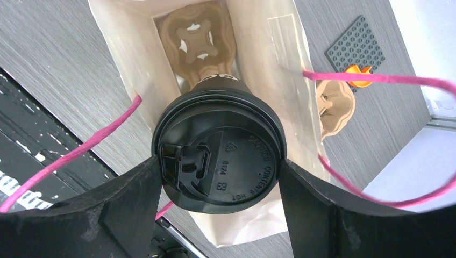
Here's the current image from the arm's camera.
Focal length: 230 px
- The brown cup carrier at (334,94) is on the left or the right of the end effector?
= right
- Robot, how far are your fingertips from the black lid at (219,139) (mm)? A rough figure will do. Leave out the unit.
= 21
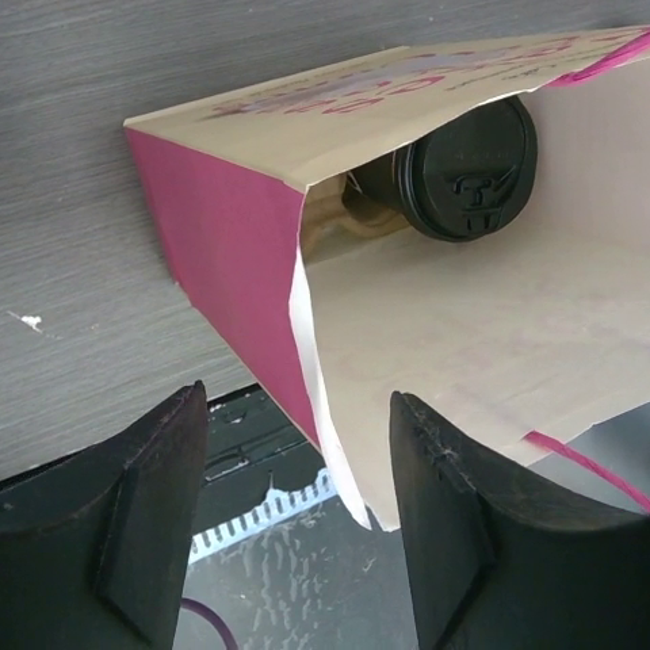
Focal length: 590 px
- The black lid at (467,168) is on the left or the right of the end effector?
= right
